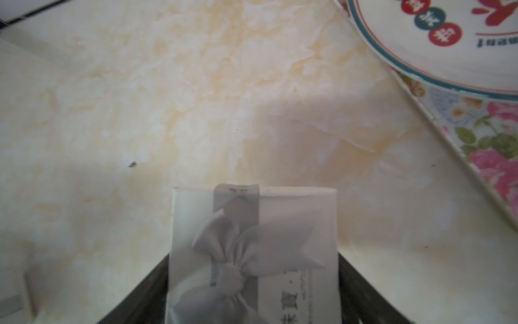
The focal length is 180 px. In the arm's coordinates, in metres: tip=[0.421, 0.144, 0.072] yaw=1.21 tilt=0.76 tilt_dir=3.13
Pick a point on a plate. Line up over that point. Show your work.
Plate: at (434, 55)
Spot straight below the gripper: (253, 259)
Error right in the picture: about 0.122 m
Error up in the picture: about 0.123 m
Picture right, in the arm's axes = (cos(yaw), sin(yaw)) = (cos(1.21), sin(1.21)) = (0.353, 0.936)
Picture up, in the arm's axes = (-sin(yaw), cos(yaw)) = (-0.936, 0.353)
Move = error right * picture right + error up * picture up = 0.122 * (0.353, 0.936) + 0.123 * (-0.936, 0.353) = (-0.072, 0.158) m
Goal = tip + move = (0.421, 0.144) + (-0.072, 0.158) = (0.349, 0.302) m
Distance to move = sqrt((-0.072)^2 + 0.158^2) = 0.174 m
Lined up to begin with (within 0.02 m)? 0.174 >= 0.02, so no
